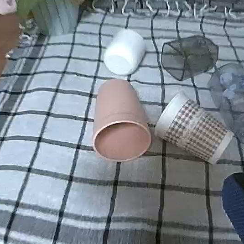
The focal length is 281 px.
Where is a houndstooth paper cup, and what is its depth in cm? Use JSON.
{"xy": [192, 128], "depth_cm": 34.1}
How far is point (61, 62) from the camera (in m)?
0.545
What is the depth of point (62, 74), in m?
0.517
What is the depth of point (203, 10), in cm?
67.2
